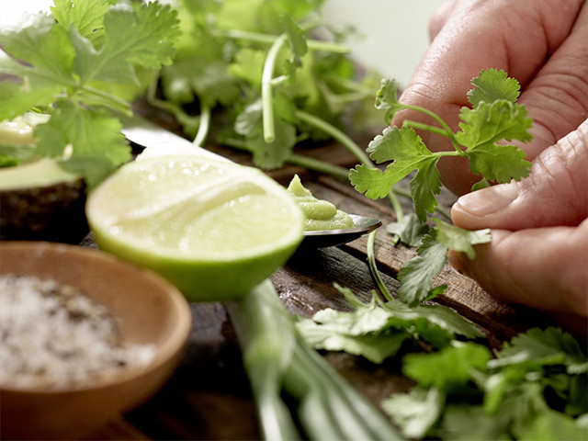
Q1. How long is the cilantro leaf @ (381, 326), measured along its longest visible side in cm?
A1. Probably 4.3 cm.

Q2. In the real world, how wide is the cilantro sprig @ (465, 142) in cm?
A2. My estimate is 4.9 cm.

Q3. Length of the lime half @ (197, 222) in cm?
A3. 5.0 cm, roughly.

